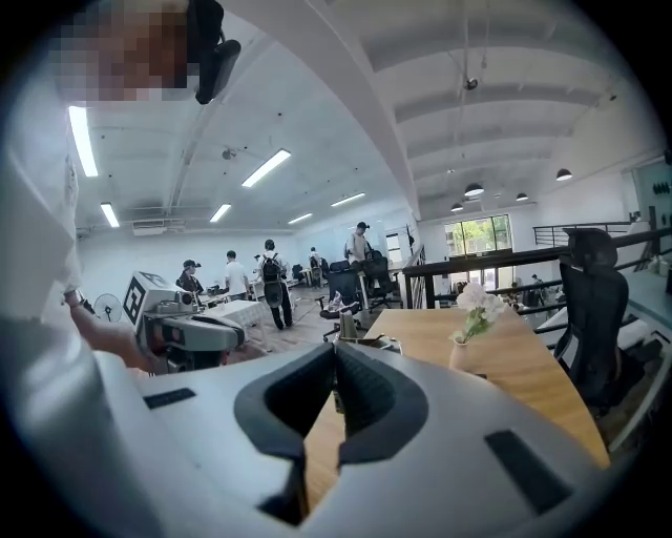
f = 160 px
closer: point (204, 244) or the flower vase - The flower vase
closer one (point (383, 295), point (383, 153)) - Point (383, 153)
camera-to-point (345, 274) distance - 2.5 meters
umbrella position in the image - Umbrella not found
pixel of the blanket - No blanket visible
